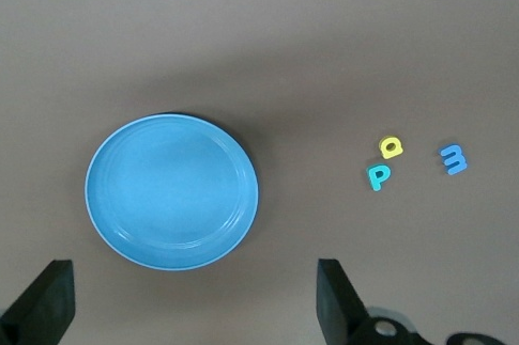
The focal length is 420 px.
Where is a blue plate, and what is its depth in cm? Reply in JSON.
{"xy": [172, 183], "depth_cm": 49.0}
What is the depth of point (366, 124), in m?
0.48
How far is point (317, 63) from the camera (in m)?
0.46
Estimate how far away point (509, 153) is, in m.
0.50
